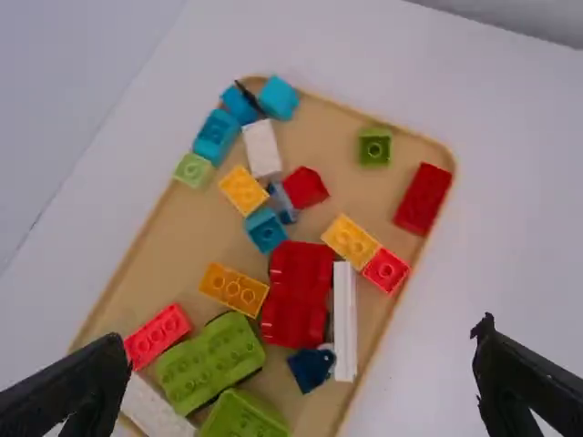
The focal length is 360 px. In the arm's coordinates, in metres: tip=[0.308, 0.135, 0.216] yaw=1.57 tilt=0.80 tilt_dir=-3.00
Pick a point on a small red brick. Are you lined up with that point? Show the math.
Small red brick: pixel (385, 269)
Where the gripper would land, going straight down: (338, 348)
Error right in the image: about 0.044 m
Error up in the image: about 0.066 m
Image right, in the arm's axes = (cos(yaw), sin(yaw)) = (cos(1.57), sin(1.57)) = (0.001, 1.000)
Image up, in the arm's axes = (-sin(yaw), cos(yaw)) = (-1.000, 0.001)
Move = error right * image right + error up * image up = 0.044 * (0.001, 1.000) + 0.066 * (-1.000, 0.001) = (-0.066, 0.044) m
New position = tip + move = (0.308, 0.135) + (-0.066, 0.044) = (0.242, 0.179) m
Length of the move = sqrt((-0.066)^2 + 0.044^2) = 0.079 m
Lined up (within 0.02 m)? 0.079 >= 0.02, so no
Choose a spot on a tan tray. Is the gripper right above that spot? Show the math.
Tan tray: pixel (204, 241)
Where the gripper would land, going straight down: (338, 348)
Error right in the image: about -0.138 m
Error up in the image: about 0.106 m
Image right, in the arm's axes = (cos(yaw), sin(yaw)) = (cos(1.57), sin(1.57)) = (0.001, 1.000)
Image up, in the arm's axes = (-sin(yaw), cos(yaw)) = (-1.000, 0.001)
Move = error right * image right + error up * image up = -0.138 * (0.001, 1.000) + 0.106 * (-1.000, 0.001) = (-0.106, -0.138) m
New position = tip + move = (0.308, 0.135) + (-0.106, -0.138) = (0.202, -0.003) m
Length of the move = sqrt((-0.106)^2 + (-0.138)^2) = 0.174 m
Lined up (within 0.02 m)? 0.174 >= 0.02, so no
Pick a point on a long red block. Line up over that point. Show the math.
Long red block: pixel (423, 197)
Where the gripper would land, going straight down: (338, 348)
Error right in the image: about 0.084 m
Error up in the image: about 0.133 m
Image right, in the arm's axes = (cos(yaw), sin(yaw)) = (cos(1.57), sin(1.57)) = (0.001, 1.000)
Image up, in the arm's axes = (-sin(yaw), cos(yaw)) = (-1.000, 0.001)
Move = error right * image right + error up * image up = 0.084 * (0.001, 1.000) + 0.133 * (-1.000, 0.001) = (-0.133, 0.084) m
New position = tip + move = (0.308, 0.135) + (-0.133, 0.084) = (0.175, 0.219) m
Length of the move = sqrt((-0.133)^2 + 0.084^2) = 0.157 m
Lined up before the move (within 0.02 m)? 0.157 >= 0.02, so no
